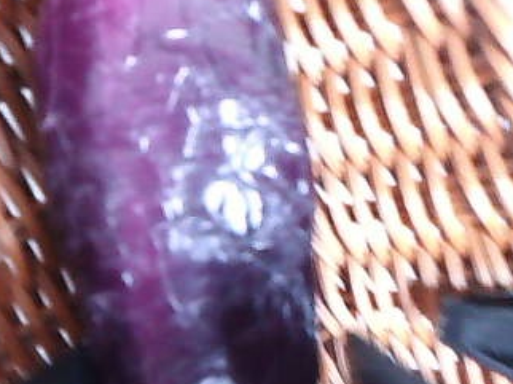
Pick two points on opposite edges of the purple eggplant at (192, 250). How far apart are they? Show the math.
Real span ≈ 3.5 cm
Endpoints: (66, 265), (309, 238)
Apparent span = √((309 − 66)² + (265 − 238)²) = 244 px
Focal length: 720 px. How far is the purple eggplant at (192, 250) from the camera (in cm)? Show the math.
Distance from the camera = focal length × real span ÷ apparent span = 720 × 3.5 ÷ 244 = 10.3 cm
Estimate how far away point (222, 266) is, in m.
0.10
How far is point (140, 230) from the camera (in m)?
0.10
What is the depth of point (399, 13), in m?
0.14
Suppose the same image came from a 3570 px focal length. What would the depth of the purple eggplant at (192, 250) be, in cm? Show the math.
Distance from the camera = focal length × real span ÷ apparent span = 3570 × 3.5 ÷ 244 = 51.2 cm
